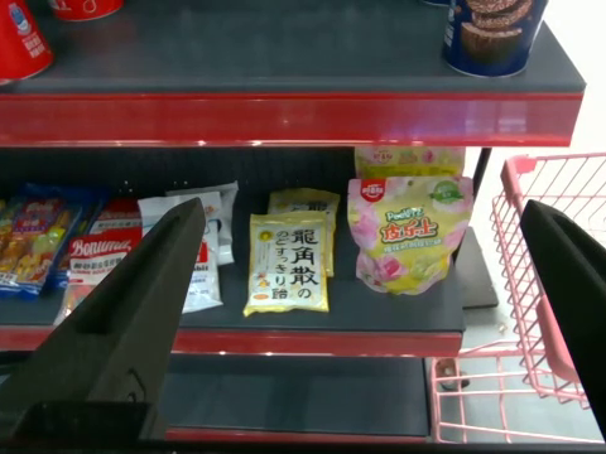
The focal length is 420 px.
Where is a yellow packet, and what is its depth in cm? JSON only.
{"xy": [287, 235], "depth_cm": 71.8}
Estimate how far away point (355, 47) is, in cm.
33.6
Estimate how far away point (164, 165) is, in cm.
79.0
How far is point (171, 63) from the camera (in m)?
0.329
